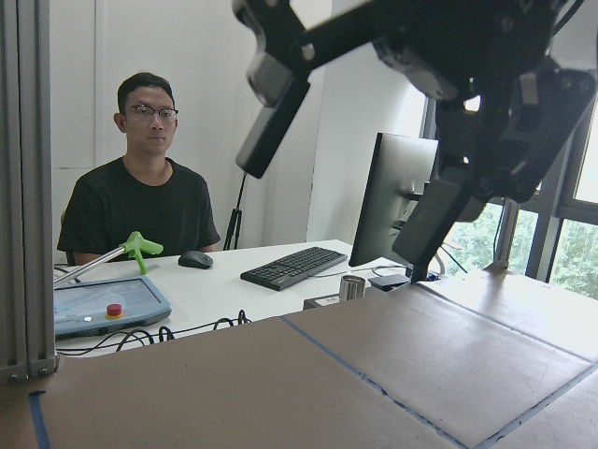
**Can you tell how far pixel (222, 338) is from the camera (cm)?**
70 cm

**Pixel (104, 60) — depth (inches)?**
92 in

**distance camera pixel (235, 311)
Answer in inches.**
41 in

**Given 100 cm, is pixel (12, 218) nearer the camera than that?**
Yes

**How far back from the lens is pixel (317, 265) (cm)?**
141 cm

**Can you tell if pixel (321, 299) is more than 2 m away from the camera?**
No

